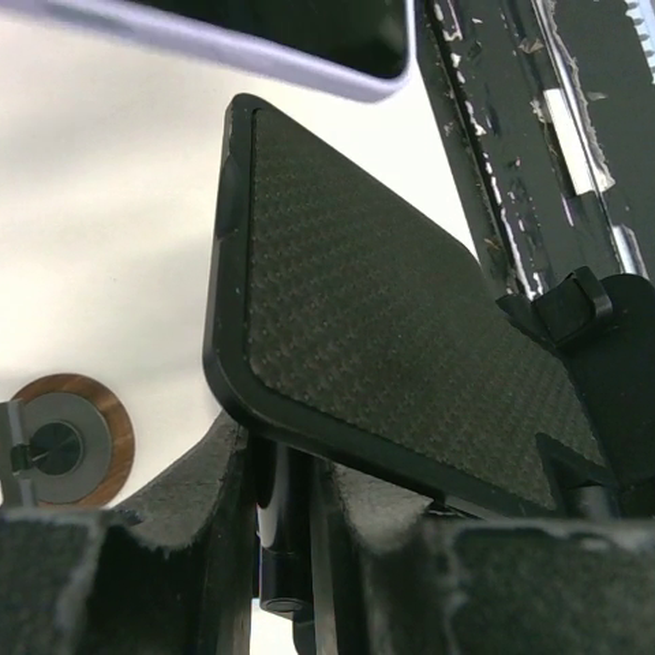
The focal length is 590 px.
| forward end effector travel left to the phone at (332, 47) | 3.6 in |
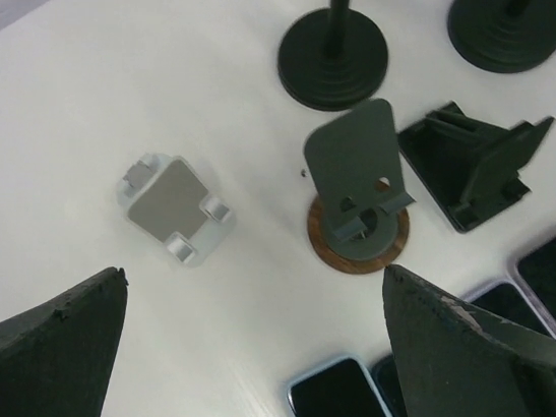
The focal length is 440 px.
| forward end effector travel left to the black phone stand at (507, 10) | 13.6 in |
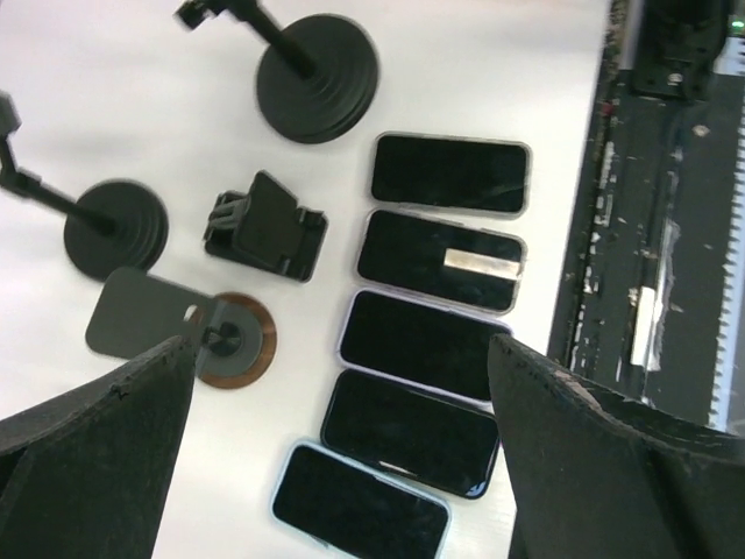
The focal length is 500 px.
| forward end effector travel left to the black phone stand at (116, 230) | 11.3 in |
